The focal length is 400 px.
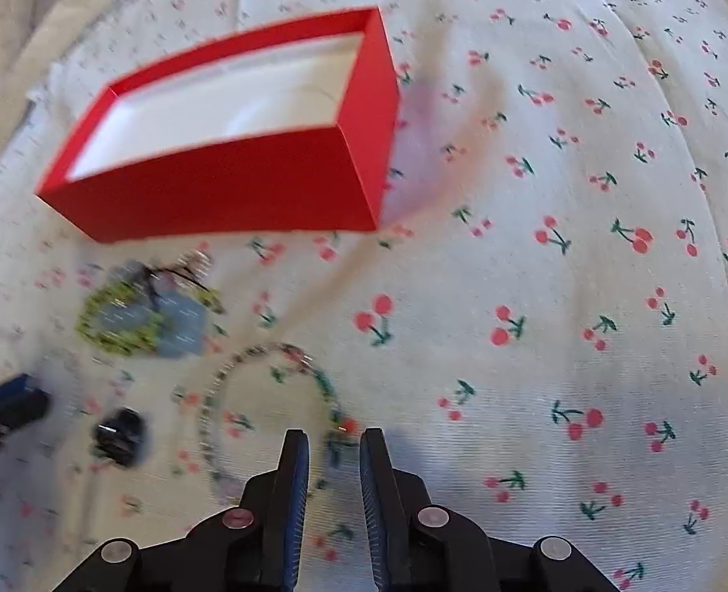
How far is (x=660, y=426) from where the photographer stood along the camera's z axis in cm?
10.4

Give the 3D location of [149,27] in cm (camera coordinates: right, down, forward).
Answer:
(-21.0, -28.6, 30.1)

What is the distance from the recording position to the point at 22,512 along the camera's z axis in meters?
0.15

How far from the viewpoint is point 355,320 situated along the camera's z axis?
143 mm

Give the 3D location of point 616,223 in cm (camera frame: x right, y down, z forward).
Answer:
(10.2, -3.2, 13.7)

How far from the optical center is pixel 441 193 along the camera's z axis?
0.16 m

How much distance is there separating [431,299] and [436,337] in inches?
0.54

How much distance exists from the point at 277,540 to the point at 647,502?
0.12 m

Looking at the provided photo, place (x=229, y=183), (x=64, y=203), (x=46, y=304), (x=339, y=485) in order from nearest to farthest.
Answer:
1. (x=339, y=485)
2. (x=229, y=183)
3. (x=64, y=203)
4. (x=46, y=304)

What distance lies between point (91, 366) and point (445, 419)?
0.582 ft

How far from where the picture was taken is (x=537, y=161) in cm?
15.5

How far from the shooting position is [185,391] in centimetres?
15.4

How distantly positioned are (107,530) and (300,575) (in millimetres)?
101

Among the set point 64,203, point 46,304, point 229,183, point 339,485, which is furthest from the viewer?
point 46,304

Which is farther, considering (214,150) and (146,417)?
(146,417)

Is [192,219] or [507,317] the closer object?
[507,317]

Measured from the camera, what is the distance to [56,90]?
35.8 centimetres

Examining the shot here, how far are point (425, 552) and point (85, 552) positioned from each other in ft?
0.58

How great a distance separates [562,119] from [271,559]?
20.2 centimetres

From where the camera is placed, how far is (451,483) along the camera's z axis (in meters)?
0.11

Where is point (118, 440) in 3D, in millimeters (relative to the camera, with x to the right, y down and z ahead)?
(-106, 61, 142)

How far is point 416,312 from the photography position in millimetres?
140

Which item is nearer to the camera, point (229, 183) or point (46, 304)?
point (229, 183)
